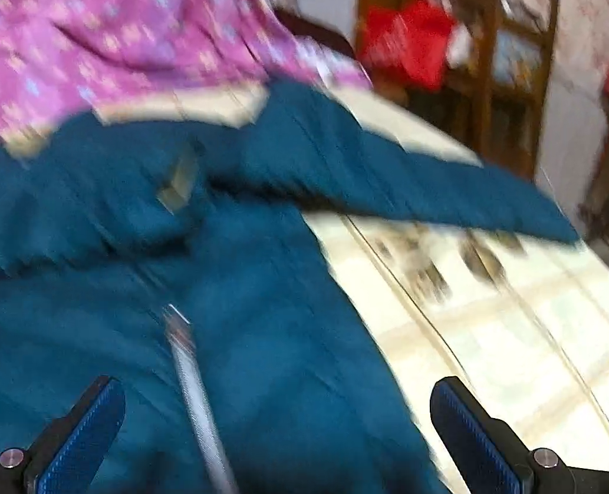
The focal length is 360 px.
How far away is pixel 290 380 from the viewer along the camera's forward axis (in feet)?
0.580

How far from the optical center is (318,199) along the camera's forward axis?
1.101ft

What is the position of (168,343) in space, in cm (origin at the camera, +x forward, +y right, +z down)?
(18.7, -7.5, 5.3)

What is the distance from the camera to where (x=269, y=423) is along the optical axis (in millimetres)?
158

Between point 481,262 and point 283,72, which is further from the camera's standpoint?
point 283,72

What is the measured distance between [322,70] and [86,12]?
659mm

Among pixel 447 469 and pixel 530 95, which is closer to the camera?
pixel 447 469

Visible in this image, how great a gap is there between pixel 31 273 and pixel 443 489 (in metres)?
0.297

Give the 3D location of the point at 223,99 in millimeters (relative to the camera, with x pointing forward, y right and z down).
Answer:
(647, -149, -287)

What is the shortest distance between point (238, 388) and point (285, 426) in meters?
0.031

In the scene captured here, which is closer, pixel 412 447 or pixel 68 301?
pixel 412 447

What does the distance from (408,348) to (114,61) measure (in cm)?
97.5

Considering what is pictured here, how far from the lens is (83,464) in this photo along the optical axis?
0.215ft

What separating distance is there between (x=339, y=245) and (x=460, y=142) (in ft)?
3.194

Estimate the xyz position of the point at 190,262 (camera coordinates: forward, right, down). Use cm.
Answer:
(24.1, -7.8, 1.0)

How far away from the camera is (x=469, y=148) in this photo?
41.78 inches

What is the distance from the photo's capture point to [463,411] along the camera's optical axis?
84mm

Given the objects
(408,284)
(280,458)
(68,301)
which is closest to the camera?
(280,458)

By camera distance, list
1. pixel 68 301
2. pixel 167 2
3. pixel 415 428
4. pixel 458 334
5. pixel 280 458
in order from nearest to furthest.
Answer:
pixel 280 458, pixel 415 428, pixel 68 301, pixel 458 334, pixel 167 2

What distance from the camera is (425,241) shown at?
1.057ft

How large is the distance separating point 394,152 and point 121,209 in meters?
0.301

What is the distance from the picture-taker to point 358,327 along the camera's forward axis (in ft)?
0.680

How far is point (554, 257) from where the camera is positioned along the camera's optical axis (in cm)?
33.9
